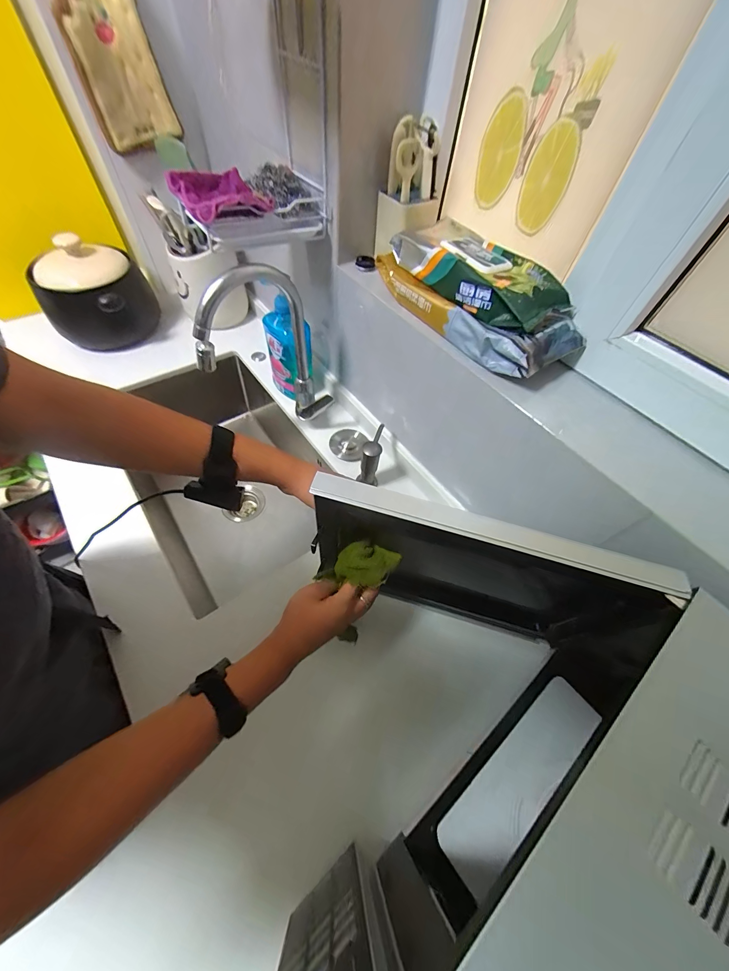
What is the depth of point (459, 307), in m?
0.446
